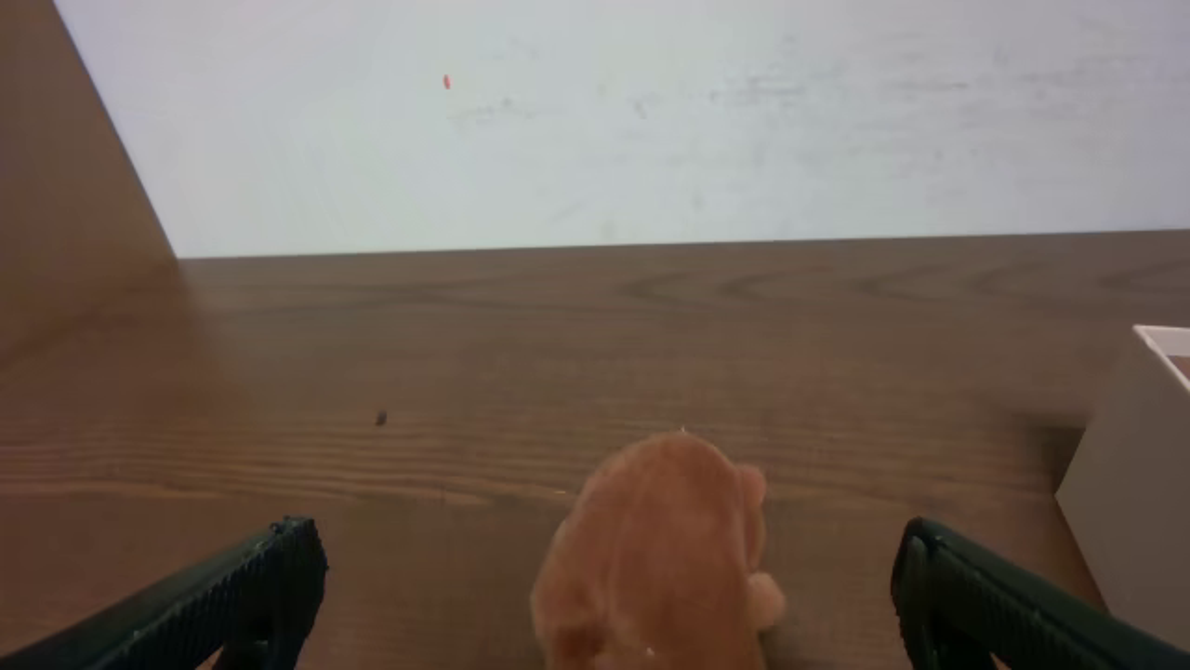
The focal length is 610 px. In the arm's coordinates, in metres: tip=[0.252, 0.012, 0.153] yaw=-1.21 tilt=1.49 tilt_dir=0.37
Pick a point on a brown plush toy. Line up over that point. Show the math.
Brown plush toy: pixel (655, 598)
Spot straight below the gripper: below the picture
Error right in the picture ≈ 0.013 m
Error up in the picture ≈ 0.062 m
Picture right, in the arm's axes = (cos(yaw), sin(yaw)) = (cos(-1.21), sin(-1.21)) = (0.353, -0.936)
Picture up, in the arm's axes = (-sin(yaw), cos(yaw)) = (0.936, 0.353)
Move = error right × picture right + error up × picture up = 0.013 × (0.353, -0.936) + 0.062 × (0.936, 0.353) = (0.063, 0.010) m
New position = tip + move = (0.252, 0.012) + (0.063, 0.010) = (0.315, 0.022) m
Distance to move = √(0.063² + 0.010²) = 0.064 m
Lined up already (within 0.02 m)? 0.064 ≥ 0.02, so no
